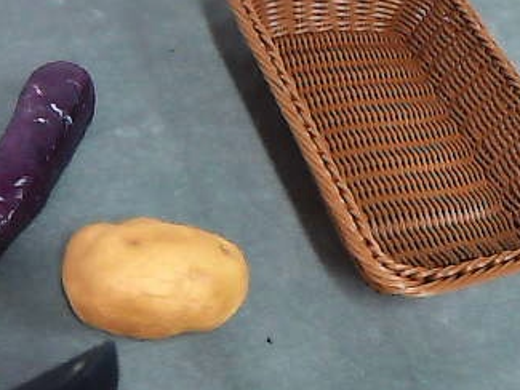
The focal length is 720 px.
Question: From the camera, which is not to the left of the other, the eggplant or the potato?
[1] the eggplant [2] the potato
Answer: 2

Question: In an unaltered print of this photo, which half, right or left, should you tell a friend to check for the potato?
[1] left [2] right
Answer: 1

